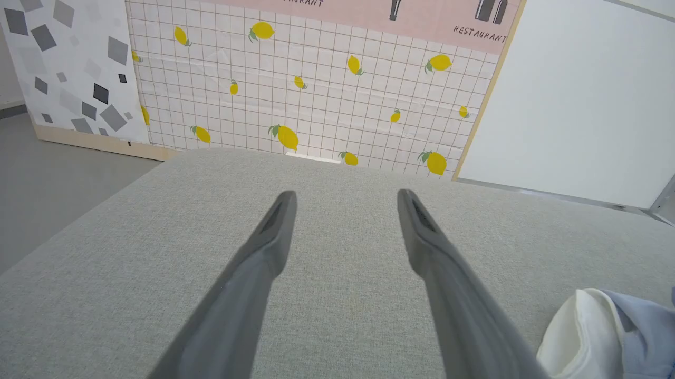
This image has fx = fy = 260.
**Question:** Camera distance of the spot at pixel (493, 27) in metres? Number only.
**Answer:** 0.794

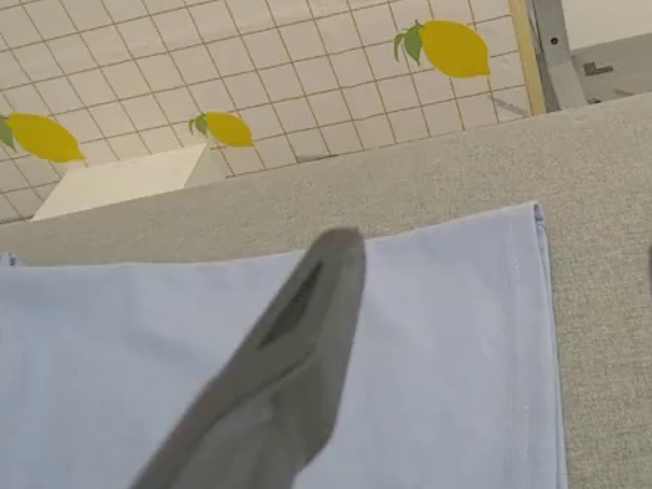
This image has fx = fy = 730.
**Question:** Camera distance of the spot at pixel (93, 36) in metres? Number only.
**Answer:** 1.008

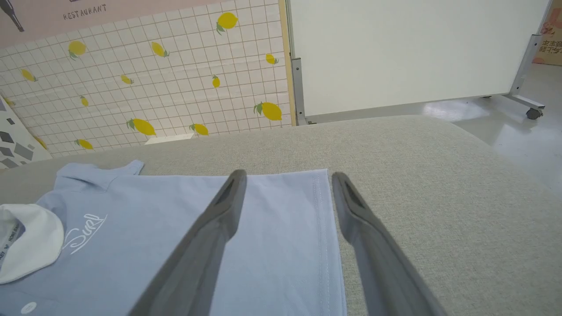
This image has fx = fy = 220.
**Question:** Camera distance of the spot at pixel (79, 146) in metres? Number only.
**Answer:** 1.063

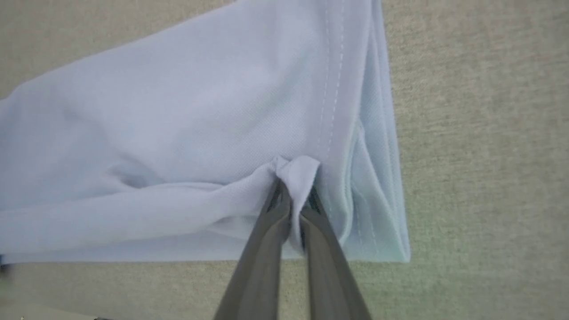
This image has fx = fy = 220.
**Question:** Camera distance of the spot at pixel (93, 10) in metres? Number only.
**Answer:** 0.148

